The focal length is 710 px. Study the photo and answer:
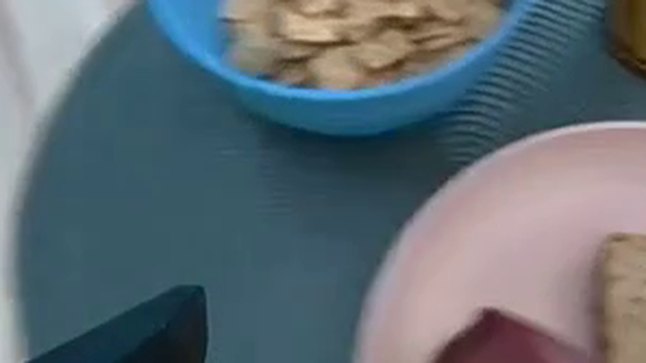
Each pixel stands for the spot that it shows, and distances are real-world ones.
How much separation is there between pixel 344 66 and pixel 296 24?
26mm

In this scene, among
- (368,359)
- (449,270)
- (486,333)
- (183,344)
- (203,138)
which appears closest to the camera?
(183,344)

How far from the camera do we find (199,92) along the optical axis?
33.0cm

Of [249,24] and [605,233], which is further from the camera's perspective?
[249,24]

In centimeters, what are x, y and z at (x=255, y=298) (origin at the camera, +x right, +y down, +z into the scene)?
(-2.6, 4.6, 28.1)

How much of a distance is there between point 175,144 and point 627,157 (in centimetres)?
19.0

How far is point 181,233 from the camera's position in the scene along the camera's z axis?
11.78 inches

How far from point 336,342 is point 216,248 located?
0.209ft

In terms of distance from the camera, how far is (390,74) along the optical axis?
285mm

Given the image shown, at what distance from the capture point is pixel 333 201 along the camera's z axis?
0.968ft

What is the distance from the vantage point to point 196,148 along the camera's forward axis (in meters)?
0.317

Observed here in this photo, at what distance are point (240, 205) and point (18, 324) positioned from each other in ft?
0.324

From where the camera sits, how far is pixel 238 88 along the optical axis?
247mm

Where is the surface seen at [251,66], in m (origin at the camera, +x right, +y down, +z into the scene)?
(-0.029, -0.048, 0.301)

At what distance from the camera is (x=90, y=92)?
0.339 m

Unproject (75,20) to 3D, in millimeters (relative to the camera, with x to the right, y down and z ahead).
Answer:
(-119, -78, 361)

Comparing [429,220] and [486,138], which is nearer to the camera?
[429,220]

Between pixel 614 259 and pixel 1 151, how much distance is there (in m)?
0.266

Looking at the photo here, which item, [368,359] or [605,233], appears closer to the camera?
[368,359]

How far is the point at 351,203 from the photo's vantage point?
293 millimetres

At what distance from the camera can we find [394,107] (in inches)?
9.58

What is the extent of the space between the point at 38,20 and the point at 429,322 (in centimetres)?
24.6

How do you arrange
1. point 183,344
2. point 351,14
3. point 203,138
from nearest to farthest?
point 183,344, point 351,14, point 203,138
